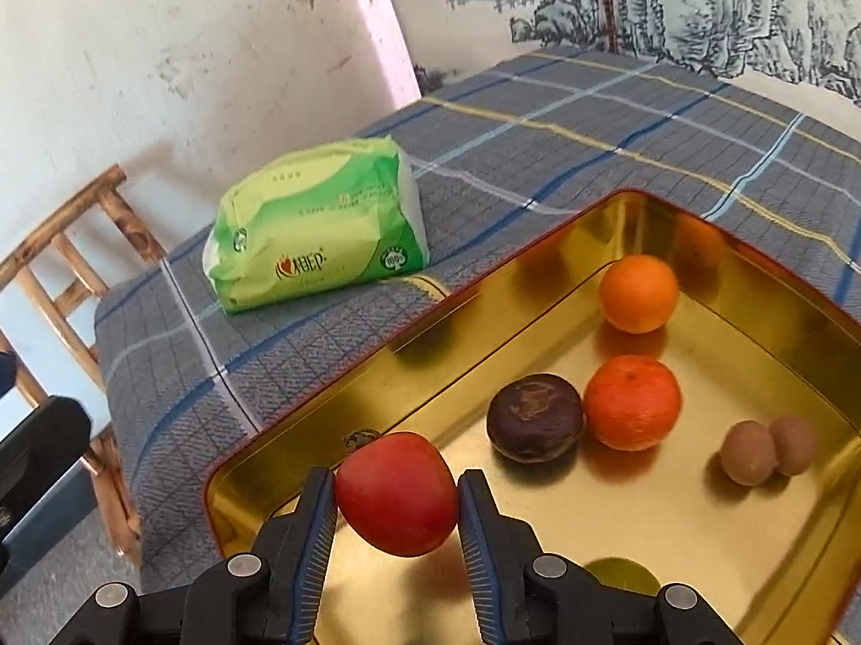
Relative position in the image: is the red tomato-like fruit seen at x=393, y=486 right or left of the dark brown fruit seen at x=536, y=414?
Left
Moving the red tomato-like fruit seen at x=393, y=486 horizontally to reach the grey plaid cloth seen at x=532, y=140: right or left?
Right
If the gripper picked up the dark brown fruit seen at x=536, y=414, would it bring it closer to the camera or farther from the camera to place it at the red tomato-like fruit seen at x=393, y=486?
Closer
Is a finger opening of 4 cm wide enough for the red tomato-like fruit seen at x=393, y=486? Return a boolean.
True
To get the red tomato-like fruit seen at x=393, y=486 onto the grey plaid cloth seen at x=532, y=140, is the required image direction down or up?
Up
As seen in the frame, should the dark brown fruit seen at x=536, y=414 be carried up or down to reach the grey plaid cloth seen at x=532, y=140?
Up
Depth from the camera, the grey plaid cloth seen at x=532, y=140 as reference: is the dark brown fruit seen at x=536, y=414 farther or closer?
Closer
